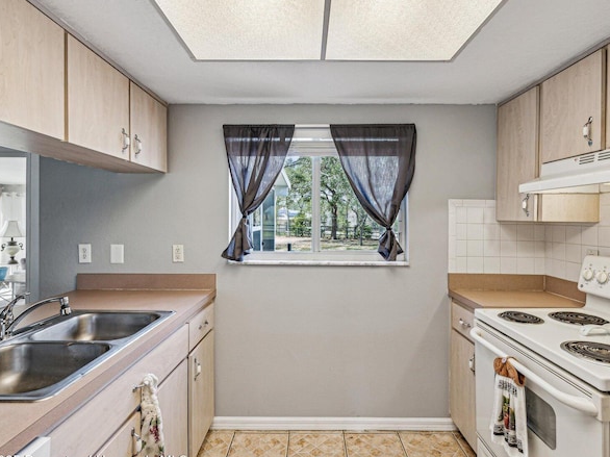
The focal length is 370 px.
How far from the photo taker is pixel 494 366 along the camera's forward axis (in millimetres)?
1584

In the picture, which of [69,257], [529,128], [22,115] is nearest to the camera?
[22,115]

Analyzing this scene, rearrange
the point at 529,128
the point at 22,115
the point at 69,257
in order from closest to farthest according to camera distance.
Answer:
the point at 22,115 < the point at 529,128 < the point at 69,257

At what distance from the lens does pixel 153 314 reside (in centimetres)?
180

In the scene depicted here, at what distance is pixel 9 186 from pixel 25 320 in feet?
2.33

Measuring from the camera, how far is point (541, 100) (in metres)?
1.97

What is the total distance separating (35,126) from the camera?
1.25m

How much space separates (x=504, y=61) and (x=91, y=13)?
5.94 feet

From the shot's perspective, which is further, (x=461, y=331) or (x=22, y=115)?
(x=461, y=331)

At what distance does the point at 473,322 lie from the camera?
2058 mm

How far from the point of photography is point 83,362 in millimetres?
1351

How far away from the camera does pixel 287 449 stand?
220cm

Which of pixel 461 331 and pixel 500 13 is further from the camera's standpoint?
pixel 461 331

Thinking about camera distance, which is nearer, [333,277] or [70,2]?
[70,2]

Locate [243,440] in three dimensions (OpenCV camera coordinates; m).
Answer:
(-0.39, 1.33, 2.28)

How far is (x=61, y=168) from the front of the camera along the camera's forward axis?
245 cm

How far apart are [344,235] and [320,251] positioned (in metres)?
0.20

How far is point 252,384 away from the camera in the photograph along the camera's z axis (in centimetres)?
243

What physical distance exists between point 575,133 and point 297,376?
2.07 meters

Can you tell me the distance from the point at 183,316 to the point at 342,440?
1.30 meters

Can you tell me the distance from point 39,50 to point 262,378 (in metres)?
2.08

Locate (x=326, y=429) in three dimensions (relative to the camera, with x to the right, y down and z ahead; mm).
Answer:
(141, 1319, 2387)

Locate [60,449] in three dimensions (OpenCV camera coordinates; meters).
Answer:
(-0.61, 0.55, 0.92)
